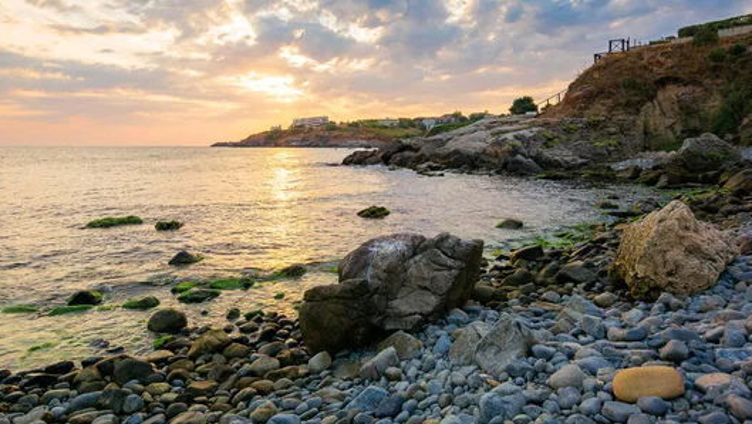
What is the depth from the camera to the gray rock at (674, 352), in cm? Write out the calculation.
Edges: (659, 351), (689, 351)
Physical size across the line of sight ≈ 32.9 cm
Apparent size = 689 − 659 = 30 px
Focal length ≈ 470 px
Distance = focal length × physical size / apparent size = 470 × 32.9 / 30 = 515.4 cm
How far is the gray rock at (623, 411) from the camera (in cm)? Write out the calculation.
Edges: (603, 405), (640, 413)
Physical size across the line of sight ≈ 36.2 cm
Apparent size = √((640 − 603)² + (413 − 405)²) = 38 px
Distance = focal length × physical size / apparent size = 470 × 36.2 / 38 = 447.7 cm
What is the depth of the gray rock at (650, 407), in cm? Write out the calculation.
Edges: (636, 402), (668, 408)
Physical size across the line of sight ≈ 30.4 cm
Apparent size = √((668 − 636)² + (408 − 402)²) = 33 px
Distance = focal length × physical size / apparent size = 470 × 30.4 / 33 = 433.0 cm
